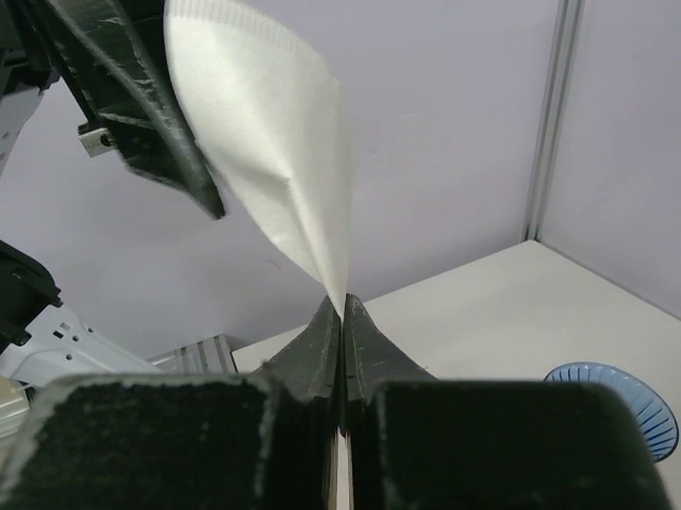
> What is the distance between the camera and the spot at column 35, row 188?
around 543 millimetres
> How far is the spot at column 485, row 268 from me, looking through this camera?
around 877 millimetres
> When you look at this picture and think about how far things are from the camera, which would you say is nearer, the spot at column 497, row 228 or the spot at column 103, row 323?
the spot at column 103, row 323
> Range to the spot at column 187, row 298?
around 707 millimetres
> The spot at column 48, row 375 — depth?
around 360 millimetres
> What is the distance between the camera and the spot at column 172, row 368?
around 708 millimetres
